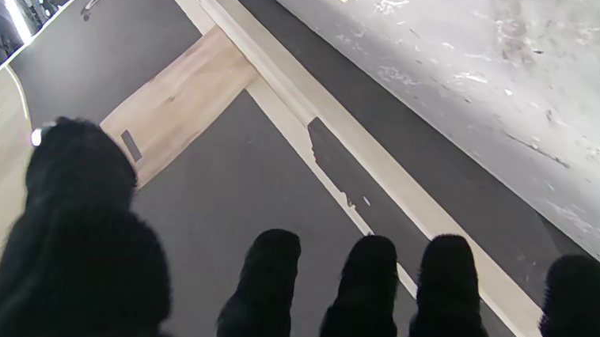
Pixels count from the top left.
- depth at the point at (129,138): 81.5 cm.
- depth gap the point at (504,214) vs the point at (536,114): 18.1 cm.
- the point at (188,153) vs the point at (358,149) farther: The point at (188,153).
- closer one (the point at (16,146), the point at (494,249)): The point at (494,249).
